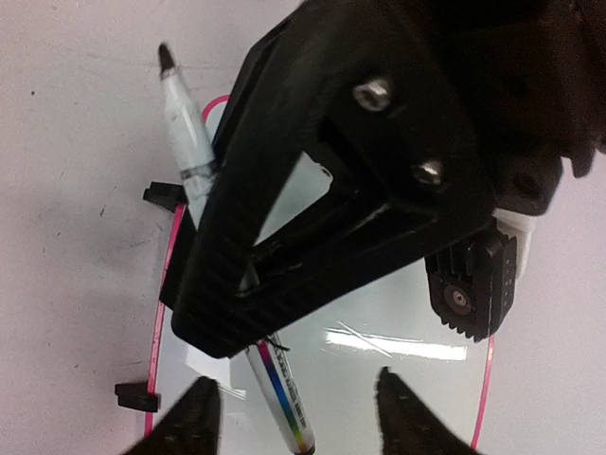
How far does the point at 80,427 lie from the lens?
174mm

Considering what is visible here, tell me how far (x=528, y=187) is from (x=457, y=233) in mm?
21

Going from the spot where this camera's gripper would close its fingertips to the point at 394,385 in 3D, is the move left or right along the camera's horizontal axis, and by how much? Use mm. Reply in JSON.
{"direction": "right", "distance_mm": 26}

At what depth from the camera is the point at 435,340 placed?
23.8 cm

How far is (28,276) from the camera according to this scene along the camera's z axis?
160mm

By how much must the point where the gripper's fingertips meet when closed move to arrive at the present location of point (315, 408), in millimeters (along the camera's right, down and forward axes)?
(13, 84, 126)

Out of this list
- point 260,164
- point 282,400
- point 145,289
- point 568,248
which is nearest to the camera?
point 260,164

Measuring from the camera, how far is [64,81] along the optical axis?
176 millimetres

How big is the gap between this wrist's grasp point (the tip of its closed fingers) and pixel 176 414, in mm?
41

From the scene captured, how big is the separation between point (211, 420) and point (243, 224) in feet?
0.22

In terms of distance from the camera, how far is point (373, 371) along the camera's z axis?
9.08 inches

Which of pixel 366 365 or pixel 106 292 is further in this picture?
pixel 366 365

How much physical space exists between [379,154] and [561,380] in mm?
666

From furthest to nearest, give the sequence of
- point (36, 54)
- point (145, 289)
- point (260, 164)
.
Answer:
point (145, 289), point (36, 54), point (260, 164)

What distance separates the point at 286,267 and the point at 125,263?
20.1 centimetres

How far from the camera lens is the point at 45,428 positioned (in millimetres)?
151

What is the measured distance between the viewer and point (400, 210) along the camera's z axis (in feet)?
0.24

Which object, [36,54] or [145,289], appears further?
[145,289]

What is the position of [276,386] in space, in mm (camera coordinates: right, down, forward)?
(-6, 45, 86)

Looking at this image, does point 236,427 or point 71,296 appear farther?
point 236,427

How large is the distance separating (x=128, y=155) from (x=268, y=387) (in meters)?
0.21

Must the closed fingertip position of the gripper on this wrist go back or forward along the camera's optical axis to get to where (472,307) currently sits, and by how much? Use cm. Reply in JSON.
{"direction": "forward", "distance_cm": 2.4}

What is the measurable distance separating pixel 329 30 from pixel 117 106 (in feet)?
0.76

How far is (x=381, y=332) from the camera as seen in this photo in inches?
9.38

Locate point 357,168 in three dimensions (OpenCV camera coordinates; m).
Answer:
(0.015, -0.015, 0.078)

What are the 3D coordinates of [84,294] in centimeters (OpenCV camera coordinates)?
(-15.0, 4.7, 19.5)

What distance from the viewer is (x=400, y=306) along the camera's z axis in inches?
9.61
